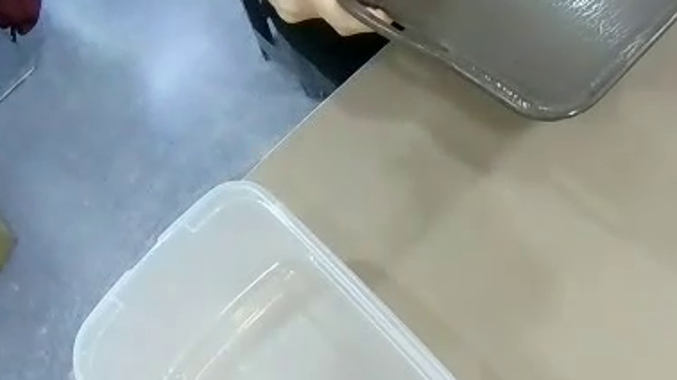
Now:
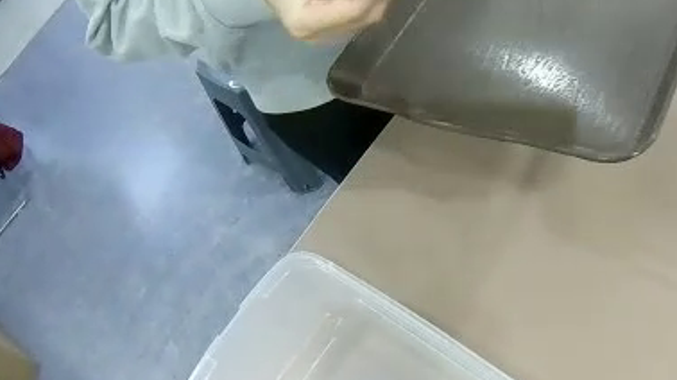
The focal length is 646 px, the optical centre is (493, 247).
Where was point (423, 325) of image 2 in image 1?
[381, 310]
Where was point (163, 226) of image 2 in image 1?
[167, 113]
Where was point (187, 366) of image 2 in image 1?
hidden
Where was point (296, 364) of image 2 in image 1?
[228, 317]
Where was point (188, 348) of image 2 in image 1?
hidden
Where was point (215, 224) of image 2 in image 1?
[221, 119]
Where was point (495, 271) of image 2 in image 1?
[497, 244]
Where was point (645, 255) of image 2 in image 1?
out of view
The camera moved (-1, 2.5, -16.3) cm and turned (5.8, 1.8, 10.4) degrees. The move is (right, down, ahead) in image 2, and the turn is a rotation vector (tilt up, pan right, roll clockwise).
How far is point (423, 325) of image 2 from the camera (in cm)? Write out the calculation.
Same point in image 1: (381, 310)
Lens distortion: small
With the camera's turn undone = (381, 310) rotated by (-5.8, -1.8, -10.4) degrees = (378, 399)
Parallax in y = 399 - 325 = 74 px
Pixels from centre = 399 - 247 = 152 px
Depth = (focal length * move down - pixels from centre * move ahead) / parallax = (646 * 2.5 - 152 * (-16.3)) / 74 = (1615 - (-2477.6)) / 74 = 4092.6 / 74 = 55.3 cm
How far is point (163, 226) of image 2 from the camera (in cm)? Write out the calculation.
Same point in image 1: (167, 113)
Lens distortion: too large to triangulate
Depth ≈ 183.6 cm
